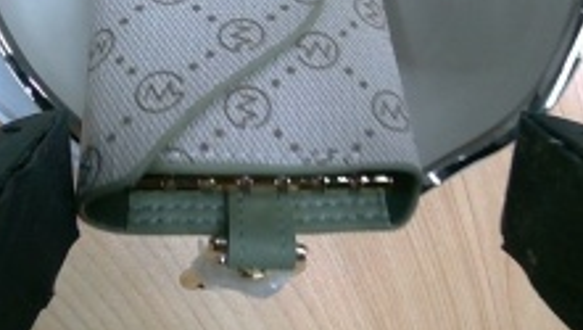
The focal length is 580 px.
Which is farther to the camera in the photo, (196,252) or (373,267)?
(373,267)

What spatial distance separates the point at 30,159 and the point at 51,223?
1.1 centimetres

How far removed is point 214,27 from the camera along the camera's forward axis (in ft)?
0.29

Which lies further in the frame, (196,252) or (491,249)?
(491,249)

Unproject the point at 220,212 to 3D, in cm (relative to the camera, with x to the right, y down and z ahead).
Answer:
(-1.1, 0.7, 8.7)

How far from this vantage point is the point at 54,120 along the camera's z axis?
8.3cm

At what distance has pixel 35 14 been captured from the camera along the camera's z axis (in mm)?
106

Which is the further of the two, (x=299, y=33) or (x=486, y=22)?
(x=486, y=22)

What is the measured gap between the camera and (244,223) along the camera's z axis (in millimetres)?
85

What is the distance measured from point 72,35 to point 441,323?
212 millimetres

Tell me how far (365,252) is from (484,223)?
62 millimetres

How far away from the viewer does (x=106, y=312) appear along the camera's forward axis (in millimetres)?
198

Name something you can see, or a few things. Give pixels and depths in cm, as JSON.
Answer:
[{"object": "pale patterned key case", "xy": [249, 38], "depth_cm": 8.9}]

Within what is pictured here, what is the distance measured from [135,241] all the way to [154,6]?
4.85 inches

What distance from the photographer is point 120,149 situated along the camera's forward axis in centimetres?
8.2

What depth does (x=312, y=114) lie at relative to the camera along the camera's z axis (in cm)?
8.7

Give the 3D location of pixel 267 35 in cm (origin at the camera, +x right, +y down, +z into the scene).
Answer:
(-0.4, -2.1, 8.9)

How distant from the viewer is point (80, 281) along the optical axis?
191 mm
